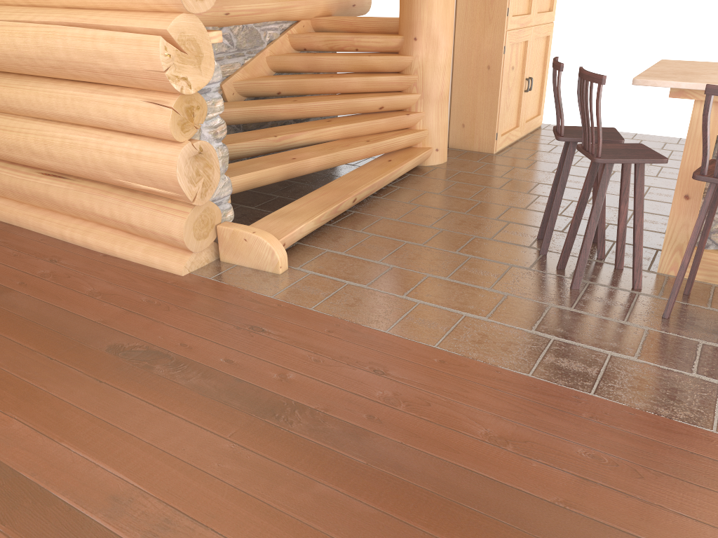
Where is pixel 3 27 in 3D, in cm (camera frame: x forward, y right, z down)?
(419, -240, -163)

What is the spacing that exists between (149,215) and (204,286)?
66 cm

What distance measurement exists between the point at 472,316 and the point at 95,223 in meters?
2.89

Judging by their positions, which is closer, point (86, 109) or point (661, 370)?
point (661, 370)

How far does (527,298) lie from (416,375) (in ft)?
3.67

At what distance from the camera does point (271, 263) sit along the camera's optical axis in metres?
4.18

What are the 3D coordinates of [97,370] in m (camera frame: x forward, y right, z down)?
(3.15, -1.32, 0.52)

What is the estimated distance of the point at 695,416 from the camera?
2.80m

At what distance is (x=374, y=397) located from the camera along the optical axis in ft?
9.64

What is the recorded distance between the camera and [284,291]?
3.96 metres

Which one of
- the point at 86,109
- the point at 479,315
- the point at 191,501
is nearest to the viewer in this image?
the point at 191,501

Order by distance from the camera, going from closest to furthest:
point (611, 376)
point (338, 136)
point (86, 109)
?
1. point (611, 376)
2. point (86, 109)
3. point (338, 136)

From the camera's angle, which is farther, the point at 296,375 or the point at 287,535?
the point at 296,375

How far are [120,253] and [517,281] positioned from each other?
2.76 meters

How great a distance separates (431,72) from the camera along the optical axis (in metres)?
6.32

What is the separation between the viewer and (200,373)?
312 centimetres

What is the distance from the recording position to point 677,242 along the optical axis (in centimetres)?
406

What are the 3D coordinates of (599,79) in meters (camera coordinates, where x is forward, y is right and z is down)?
(3.42, 1.32, -1.04)

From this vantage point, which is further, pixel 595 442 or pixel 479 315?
pixel 479 315

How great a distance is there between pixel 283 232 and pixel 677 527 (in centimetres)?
294

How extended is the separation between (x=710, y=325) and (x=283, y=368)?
7.96ft

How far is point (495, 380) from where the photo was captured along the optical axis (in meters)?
3.07

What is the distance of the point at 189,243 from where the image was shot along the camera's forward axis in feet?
13.5
